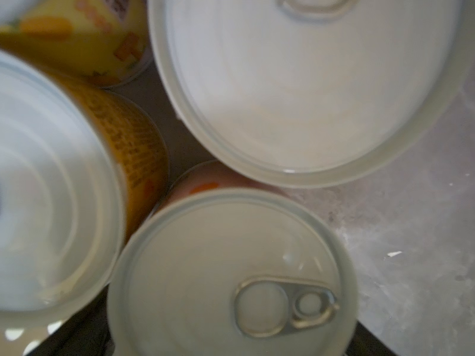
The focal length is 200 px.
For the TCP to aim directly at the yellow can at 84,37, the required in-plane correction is 0.038 m left and 0.096 m up.
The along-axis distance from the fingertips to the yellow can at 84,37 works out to 0.009 m.
